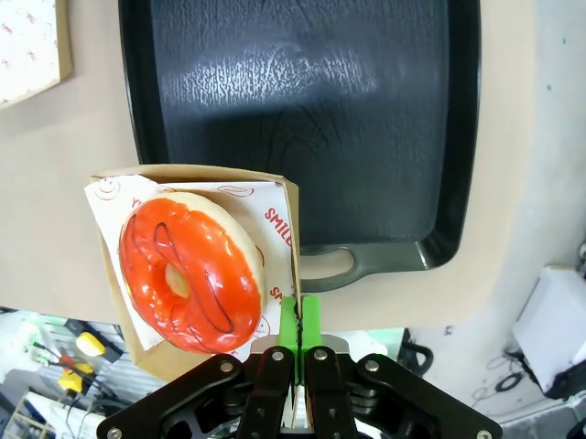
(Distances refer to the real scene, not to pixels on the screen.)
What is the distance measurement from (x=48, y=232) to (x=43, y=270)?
2.96 inches

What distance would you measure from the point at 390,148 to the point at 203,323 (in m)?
0.215

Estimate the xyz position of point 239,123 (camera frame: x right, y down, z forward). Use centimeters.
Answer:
(-4.6, -8.8, 26.9)

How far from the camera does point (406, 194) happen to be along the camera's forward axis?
297 mm

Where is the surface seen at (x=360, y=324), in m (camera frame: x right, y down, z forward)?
(0.080, 0.117, 0.385)

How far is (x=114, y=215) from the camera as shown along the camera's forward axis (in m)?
0.155

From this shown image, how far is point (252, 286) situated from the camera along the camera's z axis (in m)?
0.138

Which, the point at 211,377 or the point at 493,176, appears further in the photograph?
the point at 493,176

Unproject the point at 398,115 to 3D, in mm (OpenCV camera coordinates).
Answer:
(89, -95, 262)

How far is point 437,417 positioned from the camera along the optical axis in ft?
0.234

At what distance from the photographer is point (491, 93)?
25.1 cm

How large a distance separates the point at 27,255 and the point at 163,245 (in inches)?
15.45

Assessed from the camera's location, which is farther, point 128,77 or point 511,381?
point 511,381

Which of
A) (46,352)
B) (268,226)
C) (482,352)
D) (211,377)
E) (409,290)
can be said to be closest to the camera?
(211,377)

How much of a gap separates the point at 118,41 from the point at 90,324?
0.615 meters

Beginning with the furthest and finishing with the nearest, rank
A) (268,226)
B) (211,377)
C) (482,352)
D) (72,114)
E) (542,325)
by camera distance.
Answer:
(482,352)
(542,325)
(72,114)
(268,226)
(211,377)

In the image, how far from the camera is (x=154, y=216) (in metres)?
0.138

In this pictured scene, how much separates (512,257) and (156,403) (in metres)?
1.690

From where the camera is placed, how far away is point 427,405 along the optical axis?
0.076 meters

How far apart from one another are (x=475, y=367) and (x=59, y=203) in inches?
86.54

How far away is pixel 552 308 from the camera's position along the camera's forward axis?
1.266 metres

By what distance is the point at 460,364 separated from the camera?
1.726m
